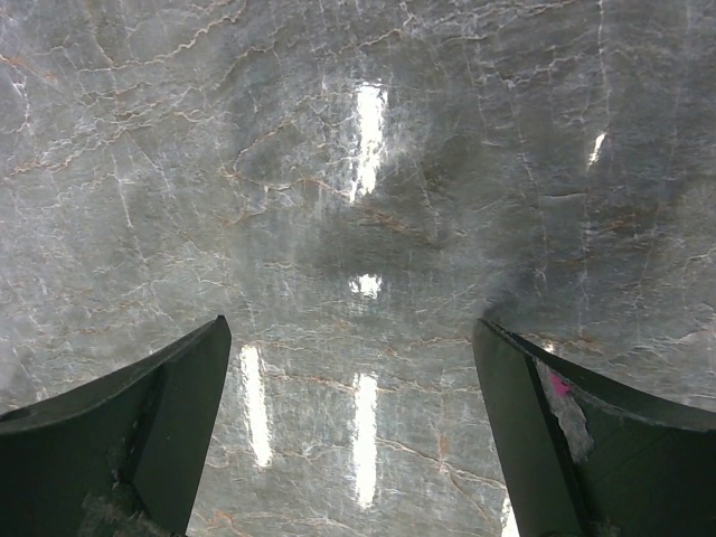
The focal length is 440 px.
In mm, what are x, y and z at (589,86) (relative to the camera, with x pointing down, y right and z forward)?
(-48, 62, 114)

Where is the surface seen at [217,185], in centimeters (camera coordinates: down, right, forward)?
(-3.3, -5.4, 17.1)

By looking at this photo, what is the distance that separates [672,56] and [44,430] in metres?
0.150

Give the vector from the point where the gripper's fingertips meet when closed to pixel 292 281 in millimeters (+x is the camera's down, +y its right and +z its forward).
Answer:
(-16, -24, 27)

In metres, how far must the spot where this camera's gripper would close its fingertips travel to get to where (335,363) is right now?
0.041

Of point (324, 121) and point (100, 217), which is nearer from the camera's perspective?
point (324, 121)

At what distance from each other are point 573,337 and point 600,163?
5.6 centimetres

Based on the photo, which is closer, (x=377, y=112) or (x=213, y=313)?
(x=377, y=112)

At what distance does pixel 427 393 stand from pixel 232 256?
9.7cm

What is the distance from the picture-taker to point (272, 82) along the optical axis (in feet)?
0.480

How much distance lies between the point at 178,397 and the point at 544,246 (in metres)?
0.112

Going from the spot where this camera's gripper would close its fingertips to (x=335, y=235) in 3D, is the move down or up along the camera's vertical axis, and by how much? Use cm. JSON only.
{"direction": "up", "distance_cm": 3.3}

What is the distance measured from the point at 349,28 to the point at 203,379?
0.367 feet

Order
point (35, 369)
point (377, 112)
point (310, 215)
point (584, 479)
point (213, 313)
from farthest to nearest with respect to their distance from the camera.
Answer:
point (35, 369)
point (213, 313)
point (310, 215)
point (377, 112)
point (584, 479)

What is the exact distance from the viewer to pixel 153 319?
21.8 cm

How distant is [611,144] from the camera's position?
118mm

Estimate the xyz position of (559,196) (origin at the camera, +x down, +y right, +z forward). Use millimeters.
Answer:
(-21, 60, 128)

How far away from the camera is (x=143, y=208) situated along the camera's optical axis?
19.1cm

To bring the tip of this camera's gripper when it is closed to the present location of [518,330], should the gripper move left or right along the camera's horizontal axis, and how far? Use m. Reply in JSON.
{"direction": "right", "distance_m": 0.057}

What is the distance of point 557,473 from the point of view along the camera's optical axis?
8.9 centimetres

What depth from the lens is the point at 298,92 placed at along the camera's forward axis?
5.68 inches

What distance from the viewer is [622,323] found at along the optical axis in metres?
0.135

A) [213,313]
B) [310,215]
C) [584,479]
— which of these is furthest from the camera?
[213,313]

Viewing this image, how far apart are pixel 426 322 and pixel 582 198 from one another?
0.066 meters

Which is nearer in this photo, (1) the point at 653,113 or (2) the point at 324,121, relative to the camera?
(1) the point at 653,113

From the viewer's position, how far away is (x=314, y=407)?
0.200m

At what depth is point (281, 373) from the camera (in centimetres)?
19.9
